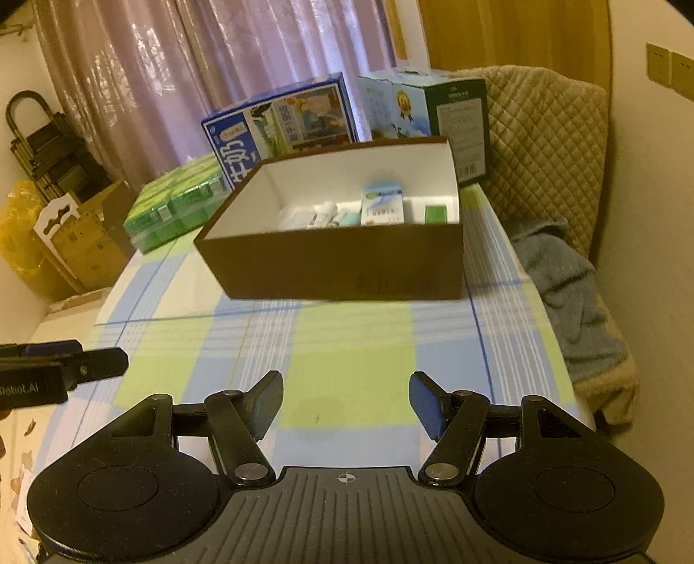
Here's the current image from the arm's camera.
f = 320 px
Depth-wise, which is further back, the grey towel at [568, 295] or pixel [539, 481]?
The grey towel at [568, 295].
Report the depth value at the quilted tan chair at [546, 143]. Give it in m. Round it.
0.58 m.
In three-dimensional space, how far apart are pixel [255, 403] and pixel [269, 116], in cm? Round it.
57 cm.
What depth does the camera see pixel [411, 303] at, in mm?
397 mm.
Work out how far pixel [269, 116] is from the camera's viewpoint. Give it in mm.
513 mm.
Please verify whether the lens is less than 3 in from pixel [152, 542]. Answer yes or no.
Yes.
